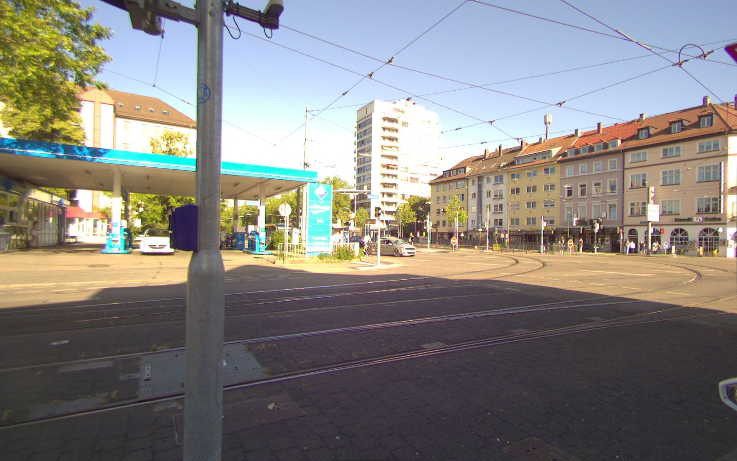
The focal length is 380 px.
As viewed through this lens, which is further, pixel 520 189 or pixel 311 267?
pixel 520 189

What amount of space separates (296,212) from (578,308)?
28.9 meters

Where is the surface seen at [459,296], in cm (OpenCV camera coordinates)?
(193, 133, 829)

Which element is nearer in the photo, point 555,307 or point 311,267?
point 555,307

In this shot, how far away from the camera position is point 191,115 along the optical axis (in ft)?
5.46

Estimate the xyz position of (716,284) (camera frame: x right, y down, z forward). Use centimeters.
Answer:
(1035, 147, 1134)

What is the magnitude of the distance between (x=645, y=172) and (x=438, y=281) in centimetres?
5535

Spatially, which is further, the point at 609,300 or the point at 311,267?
the point at 311,267

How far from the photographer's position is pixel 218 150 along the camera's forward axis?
1724 millimetres

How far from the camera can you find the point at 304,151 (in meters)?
32.5

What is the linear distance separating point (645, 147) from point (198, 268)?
59.8 metres

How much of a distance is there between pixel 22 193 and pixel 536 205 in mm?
67068

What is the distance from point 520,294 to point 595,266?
36.2 ft

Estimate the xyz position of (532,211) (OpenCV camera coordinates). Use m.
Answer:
(28.82, -3.65, 67.46)

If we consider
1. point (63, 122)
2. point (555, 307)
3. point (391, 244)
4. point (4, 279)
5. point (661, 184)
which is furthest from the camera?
point (661, 184)

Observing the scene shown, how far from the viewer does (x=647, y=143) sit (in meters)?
52.0

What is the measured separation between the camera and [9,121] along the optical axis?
136 ft

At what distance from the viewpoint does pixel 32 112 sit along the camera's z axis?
15.6 m

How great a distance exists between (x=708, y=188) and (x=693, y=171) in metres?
2.73

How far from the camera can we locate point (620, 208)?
54.9 metres

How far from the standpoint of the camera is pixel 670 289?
32.7ft

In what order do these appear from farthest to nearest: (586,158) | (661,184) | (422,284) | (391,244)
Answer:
(586,158) → (661,184) → (391,244) → (422,284)

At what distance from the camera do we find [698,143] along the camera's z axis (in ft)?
164
